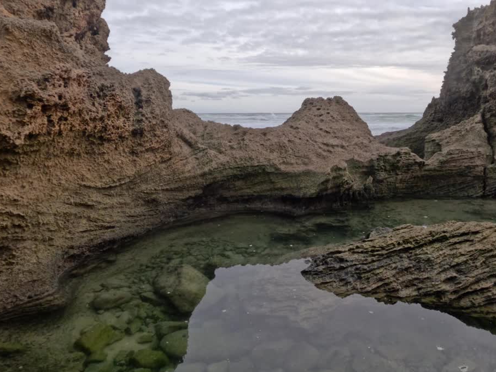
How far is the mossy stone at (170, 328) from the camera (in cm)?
410.2
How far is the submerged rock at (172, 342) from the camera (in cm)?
385.5
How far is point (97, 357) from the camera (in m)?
3.65
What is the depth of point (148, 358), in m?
3.64
